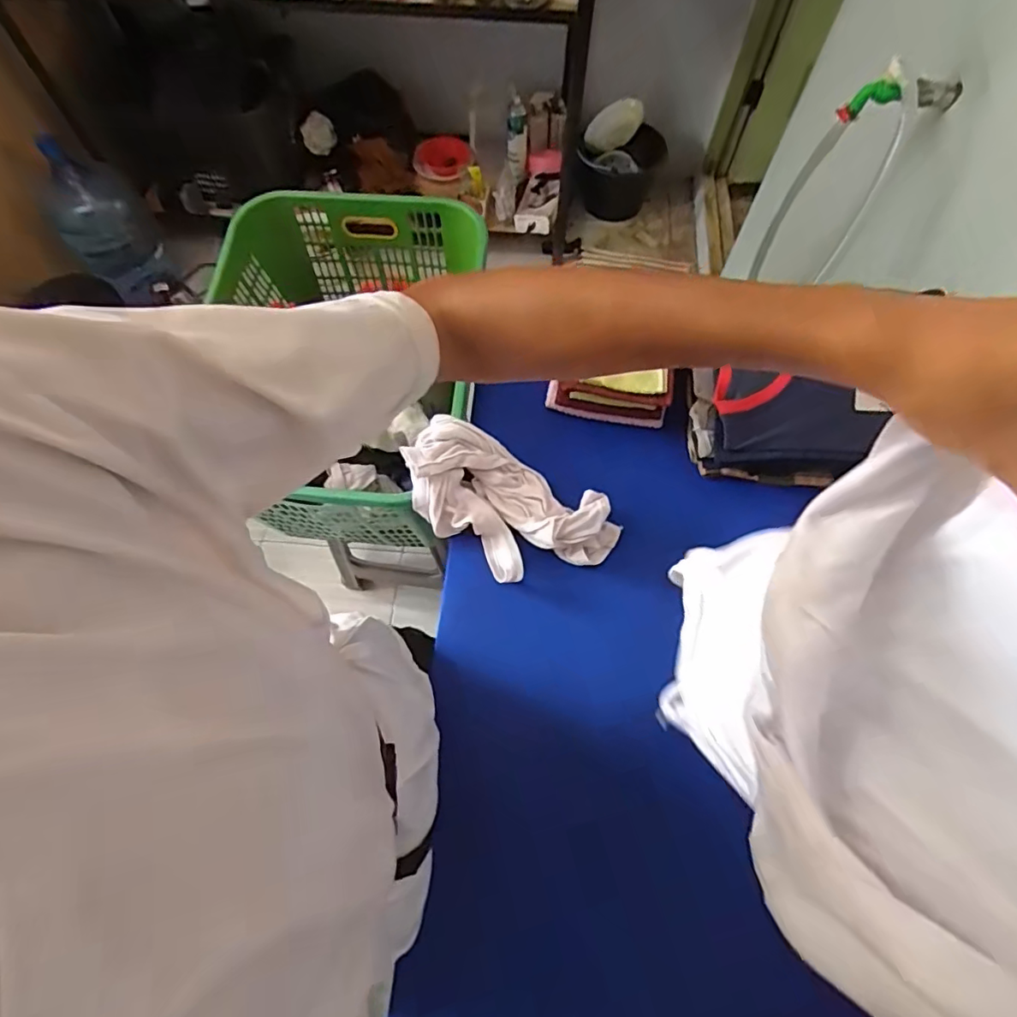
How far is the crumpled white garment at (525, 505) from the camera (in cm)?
69.3
